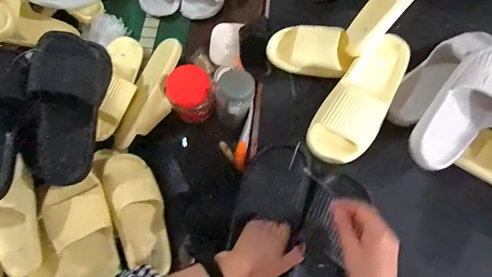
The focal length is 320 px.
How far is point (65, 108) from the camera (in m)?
0.567
